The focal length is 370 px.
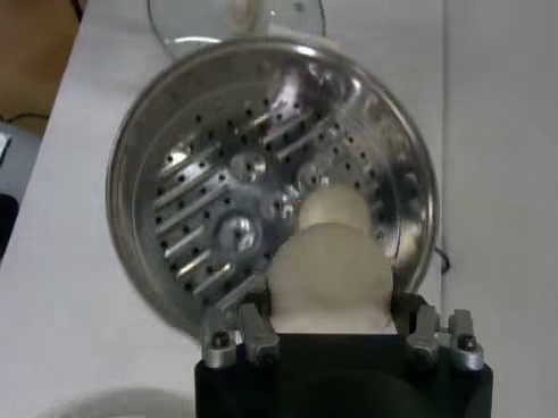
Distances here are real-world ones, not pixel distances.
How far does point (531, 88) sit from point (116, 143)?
49.9cm

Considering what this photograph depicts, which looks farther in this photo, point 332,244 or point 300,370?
point 332,244

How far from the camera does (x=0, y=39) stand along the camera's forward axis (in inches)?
52.48

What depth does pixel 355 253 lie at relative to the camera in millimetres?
217

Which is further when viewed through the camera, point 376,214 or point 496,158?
point 496,158

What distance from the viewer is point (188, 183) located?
0.389 metres

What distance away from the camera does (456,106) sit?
62.7 cm

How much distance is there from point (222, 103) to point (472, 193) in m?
0.390

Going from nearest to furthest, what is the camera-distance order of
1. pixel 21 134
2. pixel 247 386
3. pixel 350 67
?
1. pixel 247 386
2. pixel 350 67
3. pixel 21 134

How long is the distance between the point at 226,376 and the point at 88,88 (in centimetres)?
53.4

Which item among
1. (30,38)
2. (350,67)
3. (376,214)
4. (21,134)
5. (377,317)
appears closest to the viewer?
(377,317)

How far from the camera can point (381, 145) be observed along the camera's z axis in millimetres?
415

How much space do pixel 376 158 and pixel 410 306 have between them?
256 millimetres

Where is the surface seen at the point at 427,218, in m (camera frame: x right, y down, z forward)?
(0.142, 0.009, 0.344)

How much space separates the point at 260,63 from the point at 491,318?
1.363 ft

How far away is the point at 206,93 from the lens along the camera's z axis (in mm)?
409

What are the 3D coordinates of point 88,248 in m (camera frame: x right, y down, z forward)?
(-0.243, 0.050, 0.499)

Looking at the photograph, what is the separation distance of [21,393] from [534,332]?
22.98 inches

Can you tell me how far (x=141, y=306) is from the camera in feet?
1.609

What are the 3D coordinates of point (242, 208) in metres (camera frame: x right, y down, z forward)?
(-0.037, -0.001, 0.392)

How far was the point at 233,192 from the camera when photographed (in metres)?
0.395

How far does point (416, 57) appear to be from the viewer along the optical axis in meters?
0.660

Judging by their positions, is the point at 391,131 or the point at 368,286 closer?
the point at 368,286
